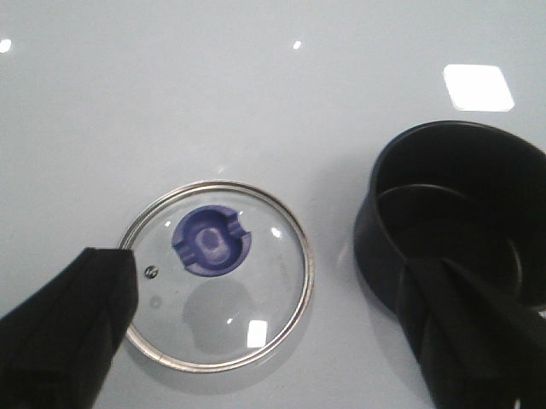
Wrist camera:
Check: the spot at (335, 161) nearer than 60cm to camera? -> Yep.
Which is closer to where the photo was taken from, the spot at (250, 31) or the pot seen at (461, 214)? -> It's the pot seen at (461, 214).
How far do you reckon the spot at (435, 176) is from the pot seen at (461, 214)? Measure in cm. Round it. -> I get 5cm.
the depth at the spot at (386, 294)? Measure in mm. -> That's 337mm.
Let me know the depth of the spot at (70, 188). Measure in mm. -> About 408mm.
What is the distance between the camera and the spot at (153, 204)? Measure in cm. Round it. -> Roughly 39cm.
